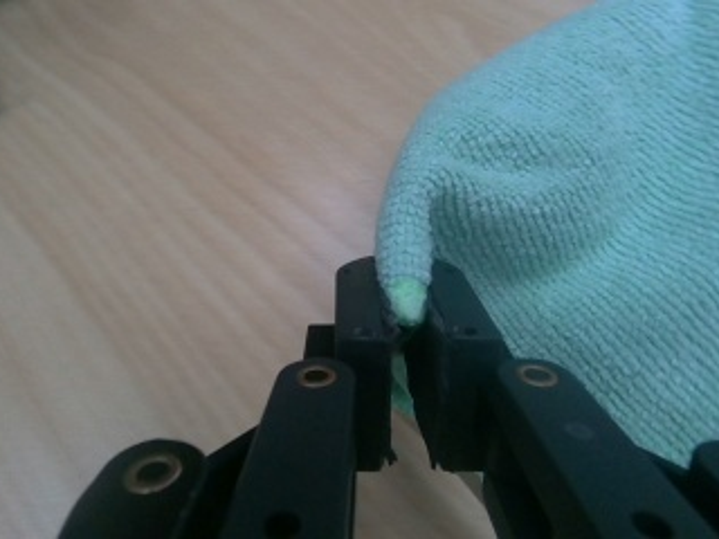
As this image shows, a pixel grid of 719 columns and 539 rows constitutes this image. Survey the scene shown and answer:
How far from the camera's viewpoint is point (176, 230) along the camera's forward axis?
170 mm

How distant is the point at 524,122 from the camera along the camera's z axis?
13.0 cm

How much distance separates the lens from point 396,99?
184 millimetres

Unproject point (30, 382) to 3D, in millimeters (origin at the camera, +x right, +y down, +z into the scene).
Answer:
(-103, 36, 151)

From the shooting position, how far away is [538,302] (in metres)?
0.113

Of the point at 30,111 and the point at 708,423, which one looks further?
the point at 30,111

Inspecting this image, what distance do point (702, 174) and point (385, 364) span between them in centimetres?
10.8

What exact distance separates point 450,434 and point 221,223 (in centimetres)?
12.0

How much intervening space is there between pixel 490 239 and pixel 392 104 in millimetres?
93

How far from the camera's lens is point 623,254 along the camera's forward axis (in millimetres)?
116

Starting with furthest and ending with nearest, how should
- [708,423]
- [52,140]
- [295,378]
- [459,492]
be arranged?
[52,140] → [459,492] → [708,423] → [295,378]

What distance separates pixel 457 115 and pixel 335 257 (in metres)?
0.057

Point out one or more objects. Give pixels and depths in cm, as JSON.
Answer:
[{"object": "cloth", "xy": [639, 225], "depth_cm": 12.2}]

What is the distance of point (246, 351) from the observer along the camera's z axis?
0.476ft

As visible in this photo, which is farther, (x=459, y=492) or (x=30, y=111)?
(x=30, y=111)

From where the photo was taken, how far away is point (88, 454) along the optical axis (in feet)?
0.451

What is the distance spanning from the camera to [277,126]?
187 mm

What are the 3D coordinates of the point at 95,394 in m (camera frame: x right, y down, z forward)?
(-0.080, 0.038, 0.146)
